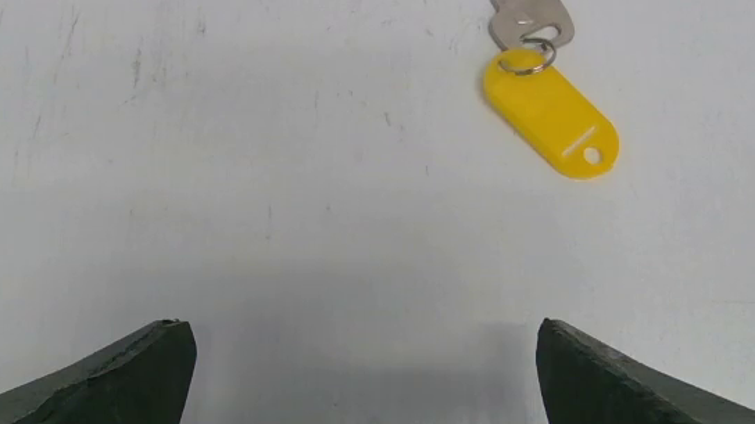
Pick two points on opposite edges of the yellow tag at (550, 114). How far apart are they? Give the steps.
Real span ~ 2.2 cm
Edge pixels: (526, 139), (577, 88)
Apparent span = sqrt((577 - 526)**2 + (139 - 88)**2) = 72 px
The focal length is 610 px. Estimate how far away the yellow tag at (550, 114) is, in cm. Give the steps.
Distance from the camera = focal length * real span / apparent span = 610 * 2.2 / 72 = 18.6 cm
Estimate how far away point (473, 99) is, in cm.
19.3
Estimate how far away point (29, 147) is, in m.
0.205
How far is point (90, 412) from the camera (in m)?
0.098
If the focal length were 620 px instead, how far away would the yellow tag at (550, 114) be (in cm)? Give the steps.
Distance from the camera = focal length * real span / apparent span = 620 * 2.2 / 72 = 18.9 cm
